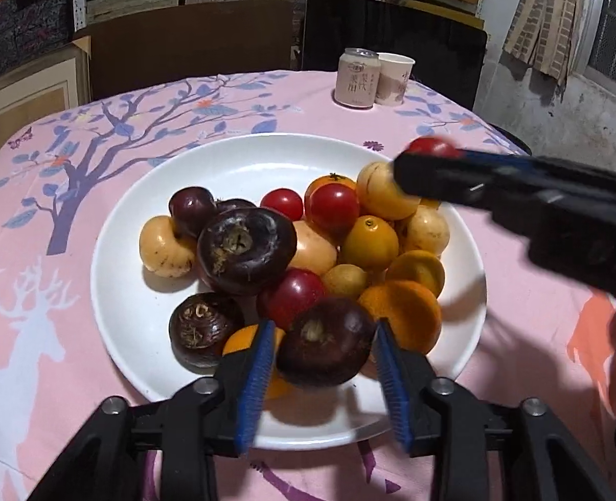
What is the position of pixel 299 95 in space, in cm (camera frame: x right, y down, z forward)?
(-1.6, -24.6, 45.9)

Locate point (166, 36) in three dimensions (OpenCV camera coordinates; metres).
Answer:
(-0.552, -0.810, 0.906)

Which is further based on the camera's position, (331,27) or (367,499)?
(331,27)

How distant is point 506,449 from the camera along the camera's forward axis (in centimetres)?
5.9

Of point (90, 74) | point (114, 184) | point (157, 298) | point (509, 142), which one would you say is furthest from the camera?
point (90, 74)

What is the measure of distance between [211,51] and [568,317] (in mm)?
1317

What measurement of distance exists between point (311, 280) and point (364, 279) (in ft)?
0.11

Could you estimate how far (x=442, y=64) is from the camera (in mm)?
1255

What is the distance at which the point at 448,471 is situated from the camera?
0.05 meters

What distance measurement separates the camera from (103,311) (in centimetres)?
13.8

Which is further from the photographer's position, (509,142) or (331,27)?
(331,27)

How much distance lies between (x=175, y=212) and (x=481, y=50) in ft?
5.88

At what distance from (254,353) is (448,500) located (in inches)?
2.89

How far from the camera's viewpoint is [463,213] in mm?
282

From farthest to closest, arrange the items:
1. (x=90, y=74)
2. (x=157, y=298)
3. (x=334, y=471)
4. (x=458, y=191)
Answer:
(x=90, y=74), (x=157, y=298), (x=334, y=471), (x=458, y=191)

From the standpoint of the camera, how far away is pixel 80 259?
0.658ft

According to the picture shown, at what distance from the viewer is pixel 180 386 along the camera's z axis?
132 millimetres

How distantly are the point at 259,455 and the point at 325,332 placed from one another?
8.0 cm

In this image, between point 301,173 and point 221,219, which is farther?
point 301,173

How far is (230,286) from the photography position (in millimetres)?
139

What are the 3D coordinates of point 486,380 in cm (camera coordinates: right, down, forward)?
(11.2, 8.2, 16.2)

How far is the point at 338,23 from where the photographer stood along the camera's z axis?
100.8cm

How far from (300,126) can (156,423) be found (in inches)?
14.79
